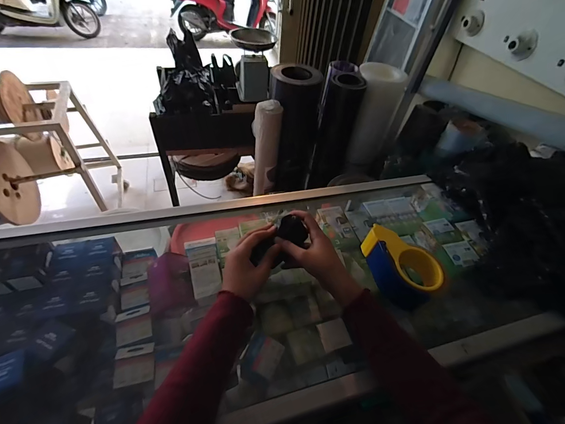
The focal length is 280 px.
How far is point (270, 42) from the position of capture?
1.56 meters

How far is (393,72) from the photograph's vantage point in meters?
1.39

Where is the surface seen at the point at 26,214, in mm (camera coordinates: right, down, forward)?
(-1118, 13, 1219)

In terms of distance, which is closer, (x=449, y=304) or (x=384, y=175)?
(x=449, y=304)

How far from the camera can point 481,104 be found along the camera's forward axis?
53.10 inches

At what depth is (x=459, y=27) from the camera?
1.46 m

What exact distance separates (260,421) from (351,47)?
104.33 inches

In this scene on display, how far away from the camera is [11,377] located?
41.0 centimetres

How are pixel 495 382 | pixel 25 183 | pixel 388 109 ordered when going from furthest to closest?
pixel 388 109 → pixel 25 183 → pixel 495 382

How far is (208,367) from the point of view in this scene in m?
0.34

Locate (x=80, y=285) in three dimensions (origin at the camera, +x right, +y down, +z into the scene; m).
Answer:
(-0.358, 0.131, 0.495)

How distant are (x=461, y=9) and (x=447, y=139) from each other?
87.2 cm

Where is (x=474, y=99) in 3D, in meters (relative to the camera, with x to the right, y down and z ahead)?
(0.946, -0.552, 1.375)

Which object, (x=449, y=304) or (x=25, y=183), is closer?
(x=449, y=304)

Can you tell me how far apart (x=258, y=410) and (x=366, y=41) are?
266.4cm

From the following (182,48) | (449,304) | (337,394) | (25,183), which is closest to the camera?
(337,394)

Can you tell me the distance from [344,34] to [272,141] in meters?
1.55

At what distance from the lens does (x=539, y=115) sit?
1079 millimetres

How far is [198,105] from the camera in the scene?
148.9 centimetres

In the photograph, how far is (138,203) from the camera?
226.0 cm

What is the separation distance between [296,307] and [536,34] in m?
1.48

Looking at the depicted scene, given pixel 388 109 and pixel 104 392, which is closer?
pixel 104 392

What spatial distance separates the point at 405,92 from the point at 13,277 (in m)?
2.00
